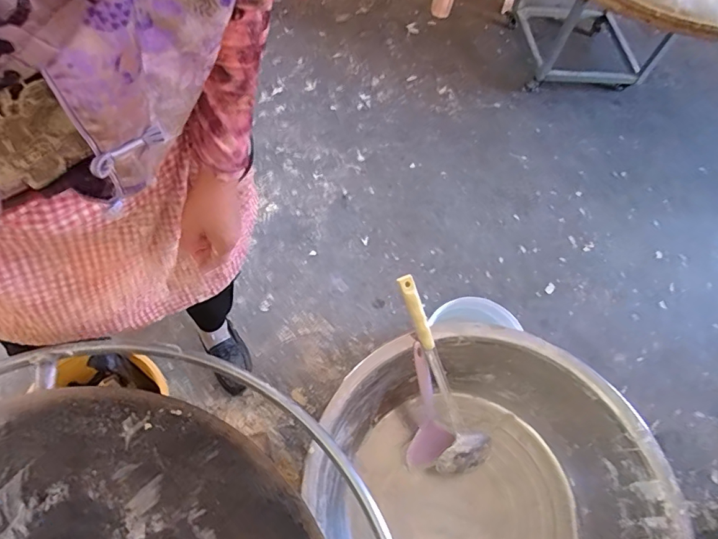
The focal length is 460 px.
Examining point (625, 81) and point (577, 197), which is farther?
point (625, 81)

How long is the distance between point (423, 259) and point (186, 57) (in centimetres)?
110.3

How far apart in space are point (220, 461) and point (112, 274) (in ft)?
0.91

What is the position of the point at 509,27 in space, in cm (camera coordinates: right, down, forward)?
(60.6, -97.7, 188.7)

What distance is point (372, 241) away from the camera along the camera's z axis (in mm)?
1340

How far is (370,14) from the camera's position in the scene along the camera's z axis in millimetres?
2008

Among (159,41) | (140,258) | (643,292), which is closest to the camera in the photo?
(159,41)

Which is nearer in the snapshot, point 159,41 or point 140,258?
point 159,41

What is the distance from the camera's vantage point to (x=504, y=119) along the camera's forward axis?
5.530 ft

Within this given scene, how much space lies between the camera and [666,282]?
1.31m

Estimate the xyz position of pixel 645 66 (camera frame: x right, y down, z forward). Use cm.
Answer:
(101.1, -71.7, 167.2)

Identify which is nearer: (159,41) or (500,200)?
(159,41)

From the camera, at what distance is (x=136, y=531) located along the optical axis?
1.509ft

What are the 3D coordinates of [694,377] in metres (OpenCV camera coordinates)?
(0.813, 0.262, 1.155)

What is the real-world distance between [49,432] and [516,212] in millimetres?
1280

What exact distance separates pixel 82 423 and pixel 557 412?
73.8 centimetres

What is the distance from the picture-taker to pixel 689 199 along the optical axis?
4.619 feet

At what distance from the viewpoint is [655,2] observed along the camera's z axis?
4.037ft

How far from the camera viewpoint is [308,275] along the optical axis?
1276 mm

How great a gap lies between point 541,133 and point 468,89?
31.7 centimetres

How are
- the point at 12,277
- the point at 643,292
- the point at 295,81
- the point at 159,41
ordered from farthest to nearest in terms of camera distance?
the point at 295,81 > the point at 643,292 > the point at 12,277 > the point at 159,41

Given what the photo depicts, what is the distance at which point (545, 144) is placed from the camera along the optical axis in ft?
5.32

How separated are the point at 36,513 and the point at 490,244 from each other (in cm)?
120.7
